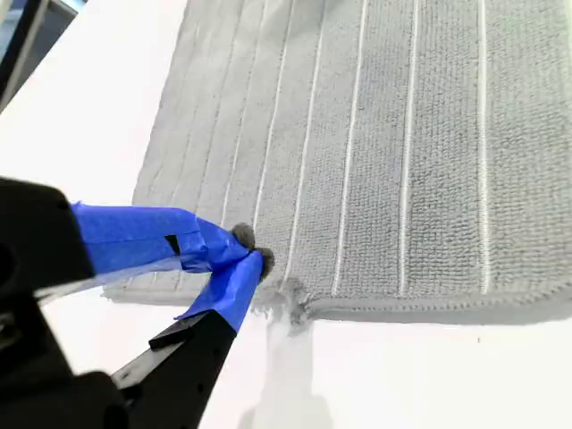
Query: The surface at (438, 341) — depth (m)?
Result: 0.119 meters
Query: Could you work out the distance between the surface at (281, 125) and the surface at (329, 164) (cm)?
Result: 4.6 centimeters
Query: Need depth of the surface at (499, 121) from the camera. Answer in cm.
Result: 12.8 centimeters
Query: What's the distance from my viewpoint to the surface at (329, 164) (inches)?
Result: 6.8 inches
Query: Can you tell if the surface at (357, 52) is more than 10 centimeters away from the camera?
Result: yes
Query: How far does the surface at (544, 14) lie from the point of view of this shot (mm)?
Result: 130 millimeters
